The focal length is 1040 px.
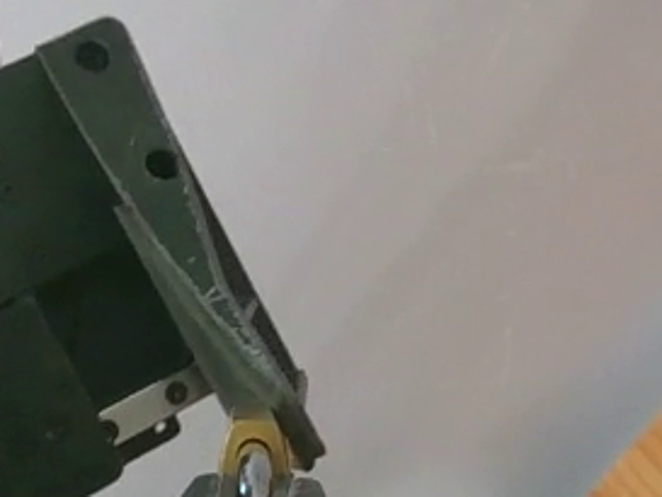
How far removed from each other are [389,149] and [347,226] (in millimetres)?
59

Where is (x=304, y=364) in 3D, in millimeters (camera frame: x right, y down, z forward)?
(-20, 85, 743)

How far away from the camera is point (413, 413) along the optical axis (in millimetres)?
764

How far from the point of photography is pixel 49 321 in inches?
9.83

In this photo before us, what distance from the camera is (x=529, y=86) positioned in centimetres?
70.9

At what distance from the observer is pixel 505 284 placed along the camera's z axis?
0.744 m

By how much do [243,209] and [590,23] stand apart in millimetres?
255

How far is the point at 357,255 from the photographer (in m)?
0.725

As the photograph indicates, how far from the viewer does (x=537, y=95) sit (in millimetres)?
712

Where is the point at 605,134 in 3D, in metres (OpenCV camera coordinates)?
(0.184, -0.074, 0.724)

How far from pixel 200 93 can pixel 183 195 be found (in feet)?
1.532

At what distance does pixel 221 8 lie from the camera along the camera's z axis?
0.670 metres

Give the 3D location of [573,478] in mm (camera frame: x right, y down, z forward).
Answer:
(186, 178, 795)

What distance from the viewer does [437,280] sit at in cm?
73.7

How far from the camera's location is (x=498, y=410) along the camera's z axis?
2.531 feet
